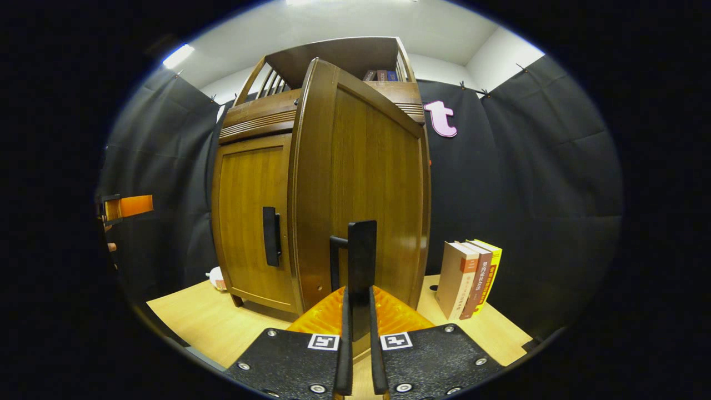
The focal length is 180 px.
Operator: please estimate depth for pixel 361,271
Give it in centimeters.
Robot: 13cm or so.
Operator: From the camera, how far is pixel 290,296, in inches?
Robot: 16in from the camera.
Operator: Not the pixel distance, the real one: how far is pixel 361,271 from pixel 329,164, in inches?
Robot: The distance is about 4in.
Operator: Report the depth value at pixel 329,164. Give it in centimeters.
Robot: Looks like 16cm.
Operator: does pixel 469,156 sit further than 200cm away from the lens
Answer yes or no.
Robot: no
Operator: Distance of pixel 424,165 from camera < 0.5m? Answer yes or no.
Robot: yes
